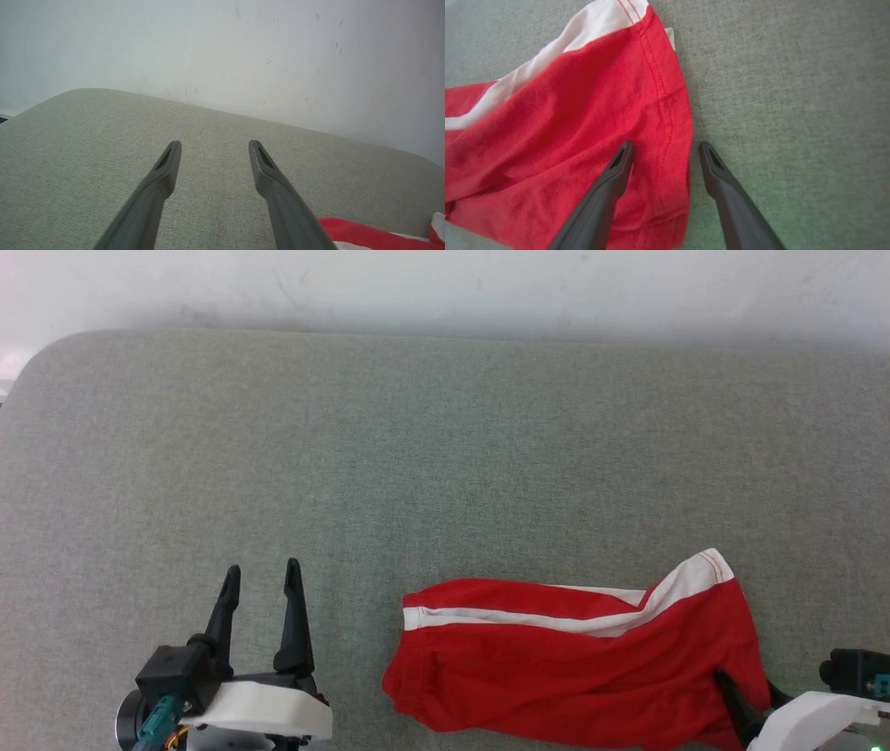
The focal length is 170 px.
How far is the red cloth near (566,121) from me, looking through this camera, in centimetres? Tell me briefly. That's 11.6 cm.
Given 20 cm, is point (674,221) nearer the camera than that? Yes.
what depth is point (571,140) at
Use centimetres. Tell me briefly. Somewhere near 11.4 cm.
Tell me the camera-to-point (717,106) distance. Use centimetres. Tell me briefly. Around 10.0 cm.
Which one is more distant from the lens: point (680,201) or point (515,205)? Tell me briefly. point (515,205)
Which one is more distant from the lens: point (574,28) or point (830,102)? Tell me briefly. That's point (574,28).
